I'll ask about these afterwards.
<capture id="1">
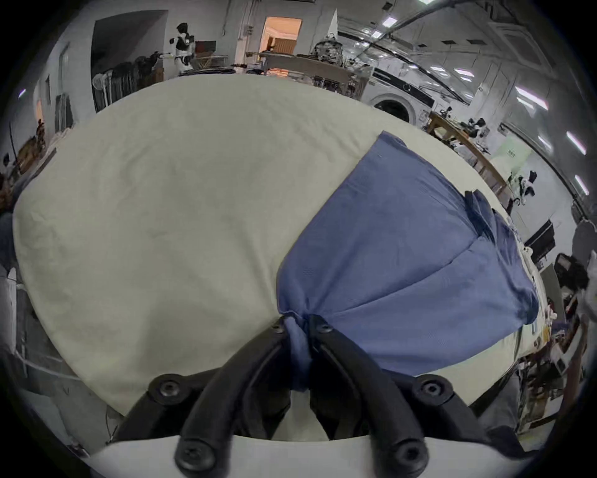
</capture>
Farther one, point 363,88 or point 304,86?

Point 363,88.

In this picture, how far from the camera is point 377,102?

41.7 inches.

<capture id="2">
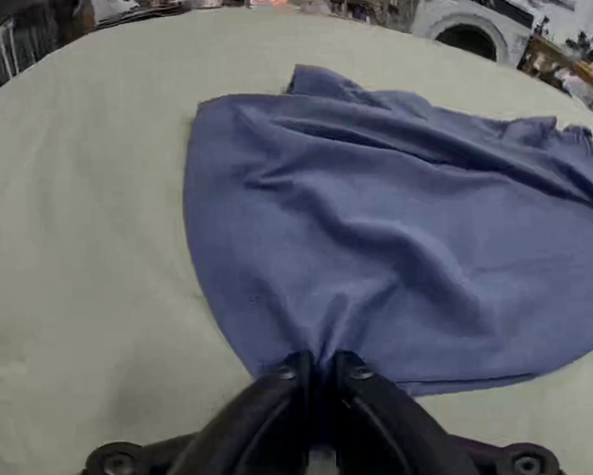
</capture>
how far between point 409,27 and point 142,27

45.3 inches.

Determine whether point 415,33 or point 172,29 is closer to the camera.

Point 172,29.

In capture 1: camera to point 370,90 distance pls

38.9 inches.

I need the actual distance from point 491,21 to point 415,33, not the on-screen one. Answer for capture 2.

15.2 inches.

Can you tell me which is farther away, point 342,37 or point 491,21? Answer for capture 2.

Point 491,21.

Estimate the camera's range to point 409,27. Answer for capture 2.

38.5 inches.

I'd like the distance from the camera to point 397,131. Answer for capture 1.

18.2 inches.

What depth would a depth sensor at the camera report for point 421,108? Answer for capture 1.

37.7 inches.

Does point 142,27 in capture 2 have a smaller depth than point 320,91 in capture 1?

Yes.

